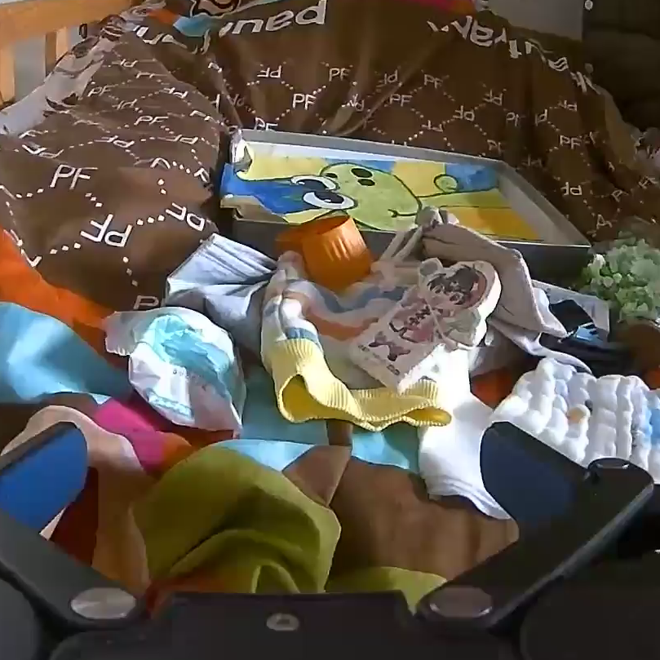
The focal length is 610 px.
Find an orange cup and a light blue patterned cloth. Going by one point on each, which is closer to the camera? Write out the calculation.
Orange cup: at (334, 250), depth ≈ 41.2 cm
Light blue patterned cloth: at (179, 364), depth ≈ 31.6 cm
Comparison: 31.6 < 41.2
Closer: light blue patterned cloth
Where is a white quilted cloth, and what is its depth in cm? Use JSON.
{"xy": [591, 413], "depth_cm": 34.6}
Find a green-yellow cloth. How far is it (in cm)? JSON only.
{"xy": [236, 523], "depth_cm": 22.6}
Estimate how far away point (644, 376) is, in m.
0.431
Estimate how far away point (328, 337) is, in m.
0.374
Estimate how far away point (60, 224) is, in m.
0.421
